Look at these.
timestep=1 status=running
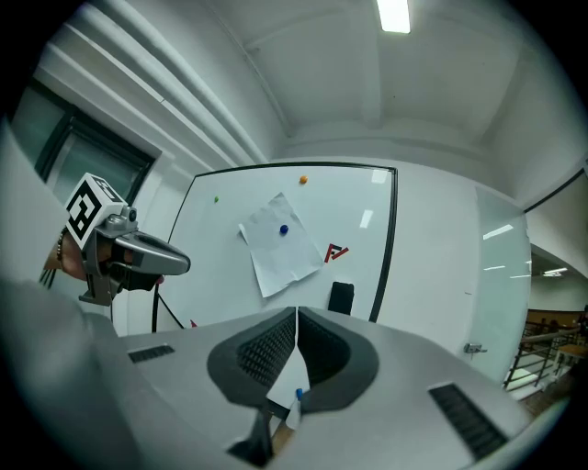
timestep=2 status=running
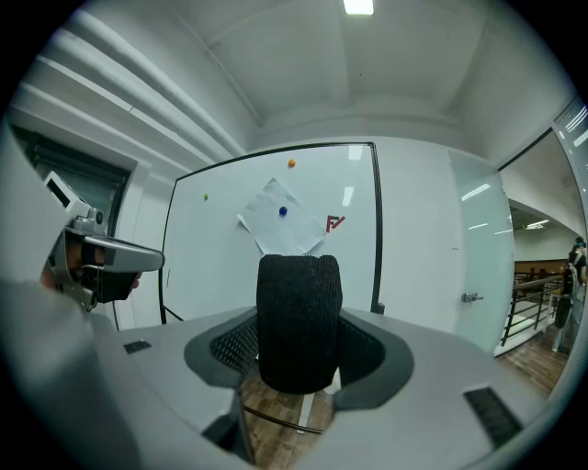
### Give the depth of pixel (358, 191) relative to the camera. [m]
0.43

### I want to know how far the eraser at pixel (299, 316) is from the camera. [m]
0.08

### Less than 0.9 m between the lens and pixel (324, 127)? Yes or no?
no

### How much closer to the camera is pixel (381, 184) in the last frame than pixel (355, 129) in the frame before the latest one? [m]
0.48

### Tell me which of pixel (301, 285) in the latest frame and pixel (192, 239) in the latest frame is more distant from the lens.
pixel (192, 239) in the latest frame

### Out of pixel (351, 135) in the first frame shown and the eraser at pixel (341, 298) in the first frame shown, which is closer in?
eraser at pixel (341, 298) in the first frame shown

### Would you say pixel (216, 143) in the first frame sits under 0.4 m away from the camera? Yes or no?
no

